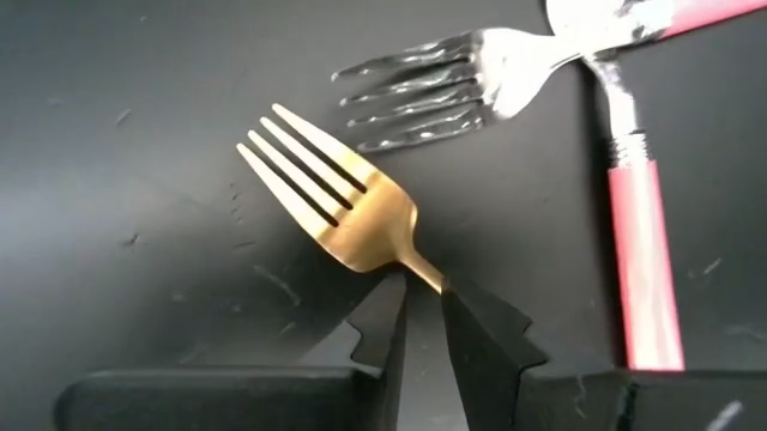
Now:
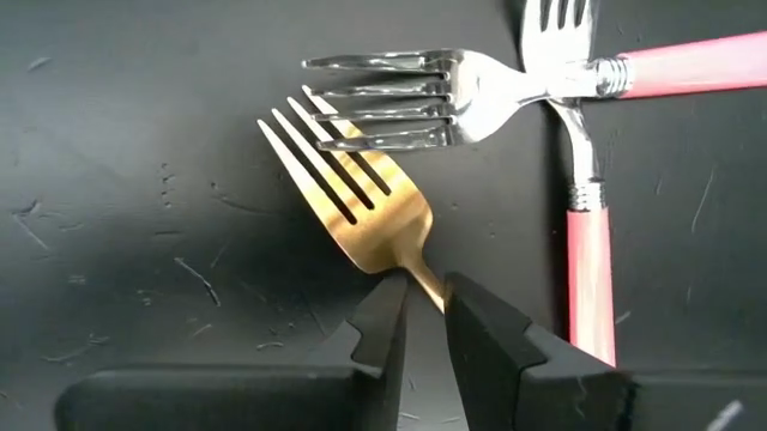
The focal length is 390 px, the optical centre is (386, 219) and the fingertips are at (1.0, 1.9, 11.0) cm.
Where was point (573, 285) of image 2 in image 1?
[621, 252]
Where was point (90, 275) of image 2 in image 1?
[187, 291]
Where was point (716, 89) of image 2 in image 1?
out of view
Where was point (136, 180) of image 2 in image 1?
[210, 203]
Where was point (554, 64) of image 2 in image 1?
[584, 18]
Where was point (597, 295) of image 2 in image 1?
[651, 258]
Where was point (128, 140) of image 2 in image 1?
[199, 169]
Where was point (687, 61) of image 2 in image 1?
out of view
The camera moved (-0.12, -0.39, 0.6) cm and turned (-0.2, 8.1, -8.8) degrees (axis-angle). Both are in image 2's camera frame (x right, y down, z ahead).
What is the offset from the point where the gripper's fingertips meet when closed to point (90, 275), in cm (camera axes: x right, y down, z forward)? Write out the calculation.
In image 1: (187, 291)
Lens distortion: small
With the camera's turn undone = (187, 291) rotated by (0.2, -8.1, 8.8) degrees = (102, 257)
Shift in y = 257 − 275 = -18 px
Pixels from centre = 257 − 219 = 38 px
Depth = (focal length × move down − pixels from centre × move ahead) / shift = (390 × (-0.39) − 38 × 0.6) / (-18) = (-152.1 − 22.8) / (-18) = -174.9 / (-18) = 9.7 cm
Right of the camera = (x − centre x) × depth / focal length = (90 − 386) × 9.7 / 390 = -7.4 cm
Down from the camera = (y − centre y) × depth / focal length = (275 − 219) × 9.7 / 390 = 1.4 cm
Offset = (right, down, depth) − fingertips = (-7.4, 1.4, 9.7) − (1.0, 1.9, 11.0) = (-8.4, -0.5, -1.3) cm
If I closed now, would that point be between the fingertips? no
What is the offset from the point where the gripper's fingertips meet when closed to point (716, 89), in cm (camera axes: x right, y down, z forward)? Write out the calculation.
In image 1: out of view, so can't triangulate
Estimated depth ≈ 13.5 cm
Right of the camera ≈ 11.6 cm
Down from the camera ≈ -4.6 cm
Offset = (right, down, depth) − fingertips = (11.6, -4.6, 13.5) − (1.0, 1.9, 11.0) = (10.6, -6.5, 2.5) cm
If I closed now, would that point be between the fingertips? no
